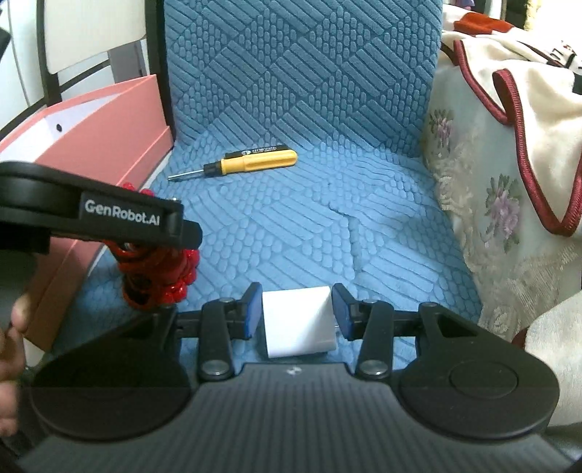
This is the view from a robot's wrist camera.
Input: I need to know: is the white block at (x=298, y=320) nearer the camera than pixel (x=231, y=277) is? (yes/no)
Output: yes
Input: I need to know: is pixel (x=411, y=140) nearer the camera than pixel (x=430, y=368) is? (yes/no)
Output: no
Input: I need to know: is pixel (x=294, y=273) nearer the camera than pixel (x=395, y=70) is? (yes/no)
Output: yes
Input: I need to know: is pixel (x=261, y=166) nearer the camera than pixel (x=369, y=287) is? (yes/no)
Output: no
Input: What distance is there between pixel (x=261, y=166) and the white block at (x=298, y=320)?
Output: 20.0 centimeters
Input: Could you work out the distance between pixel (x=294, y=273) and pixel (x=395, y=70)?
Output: 24.3 centimeters
